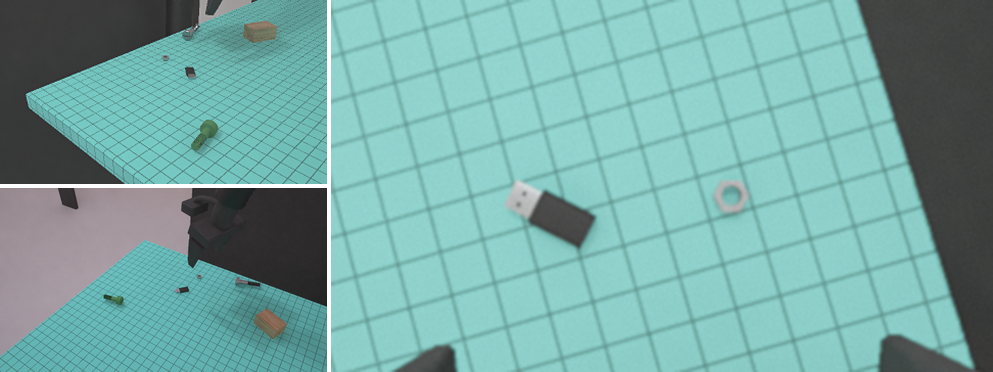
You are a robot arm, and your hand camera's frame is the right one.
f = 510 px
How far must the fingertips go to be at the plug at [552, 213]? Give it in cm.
It's 11.2 centimeters.
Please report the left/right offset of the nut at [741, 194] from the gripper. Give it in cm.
About 3.9 centimeters right, I think.
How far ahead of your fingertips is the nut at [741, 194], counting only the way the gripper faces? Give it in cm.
Close to 10.5 centimeters.
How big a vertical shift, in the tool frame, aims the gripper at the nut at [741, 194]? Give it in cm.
Looks like 1.0 centimeters up.
